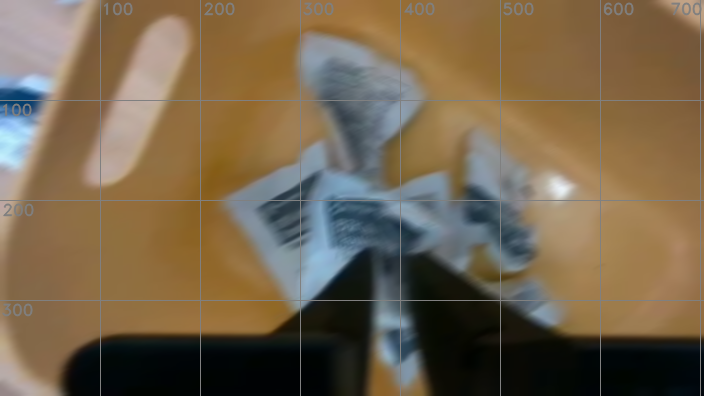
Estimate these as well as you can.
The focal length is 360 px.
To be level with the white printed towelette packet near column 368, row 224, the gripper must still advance 2 cm.
